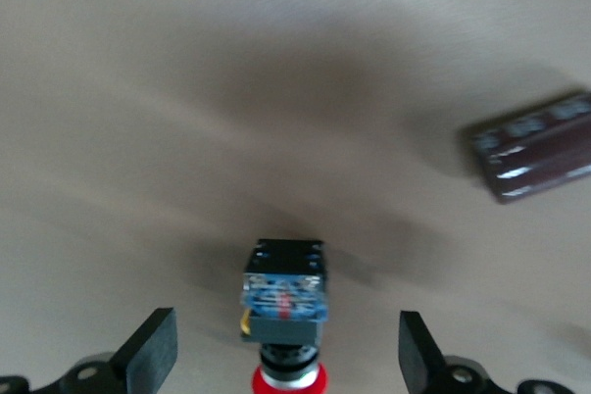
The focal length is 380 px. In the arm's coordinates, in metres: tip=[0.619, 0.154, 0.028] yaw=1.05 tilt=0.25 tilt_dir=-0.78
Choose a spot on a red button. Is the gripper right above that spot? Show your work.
Red button: pixel (284, 321)
Spot straight below the gripper: (291, 314)
Error right in the picture ~ -0.003 m
Error up in the picture ~ -0.004 m
Picture right, in the arm's axes = (cos(yaw), sin(yaw)) = (cos(1.05), sin(1.05)) = (0.498, 0.867)
Picture up, in the arm's axes = (-sin(yaw), cos(yaw)) = (-0.867, 0.498)
Move = error right * picture right + error up * picture up = -0.003 * (0.498, 0.867) + (-0.004) * (-0.867, 0.498) = (0.002, -0.005) m
New position = tip + move = (0.619, 0.154) + (0.002, -0.005) = (0.621, 0.149) m
Length of the move = sqrt(0.002**2 + (-0.005)**2) = 0.005 m
Lined up (within 0.02 m)? 0.005 < 0.02, so yes
